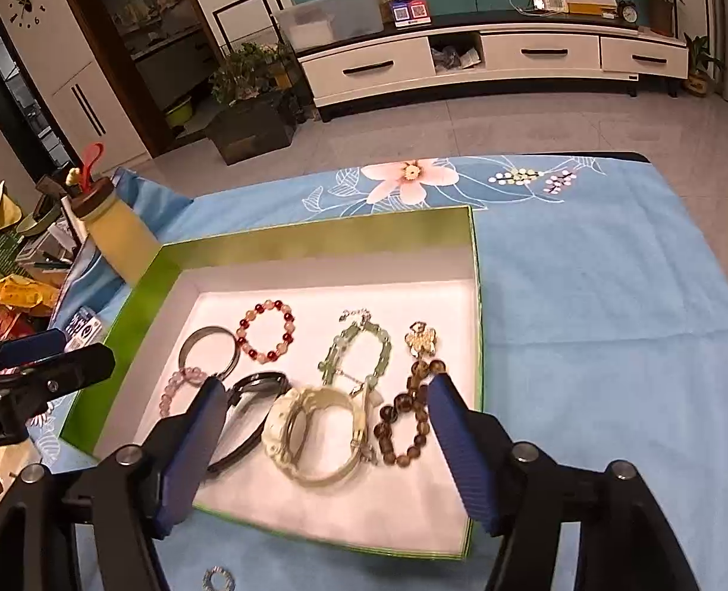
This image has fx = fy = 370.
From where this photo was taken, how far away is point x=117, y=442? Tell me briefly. The distance from the camera to point x=117, y=442 is 23.8 cm.
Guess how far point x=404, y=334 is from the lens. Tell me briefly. Point x=404, y=334 has a depth from the camera of 26.9 cm.
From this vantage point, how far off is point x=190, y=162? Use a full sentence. The distance from the camera to point x=190, y=162 comes out to 193.2 cm.
